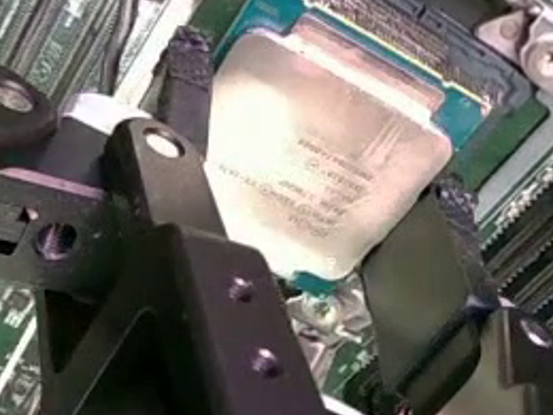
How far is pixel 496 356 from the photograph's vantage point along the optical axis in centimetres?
11.5

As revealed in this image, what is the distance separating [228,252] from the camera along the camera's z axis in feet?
0.293

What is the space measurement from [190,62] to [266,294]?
0.059 m

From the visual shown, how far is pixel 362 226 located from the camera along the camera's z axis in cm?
15.6

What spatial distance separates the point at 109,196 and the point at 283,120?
46mm

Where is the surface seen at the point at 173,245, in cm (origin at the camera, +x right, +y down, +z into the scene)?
(-1.1, 0.4, 8.7)

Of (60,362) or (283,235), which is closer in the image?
(60,362)

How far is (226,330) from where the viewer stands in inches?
3.09

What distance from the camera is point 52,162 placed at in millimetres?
103

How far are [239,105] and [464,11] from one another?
4.4 cm

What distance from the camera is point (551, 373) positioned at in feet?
0.370

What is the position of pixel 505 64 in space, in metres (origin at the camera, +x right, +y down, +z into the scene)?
(0.041, -0.025, 0.153)

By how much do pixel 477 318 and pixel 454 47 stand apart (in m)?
0.051

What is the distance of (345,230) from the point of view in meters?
0.156

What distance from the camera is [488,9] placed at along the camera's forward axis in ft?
0.491

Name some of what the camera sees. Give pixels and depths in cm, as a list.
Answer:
- cpu (324, 190): 15.1 cm

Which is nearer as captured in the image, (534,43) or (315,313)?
(534,43)

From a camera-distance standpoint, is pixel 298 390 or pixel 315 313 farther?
pixel 315 313
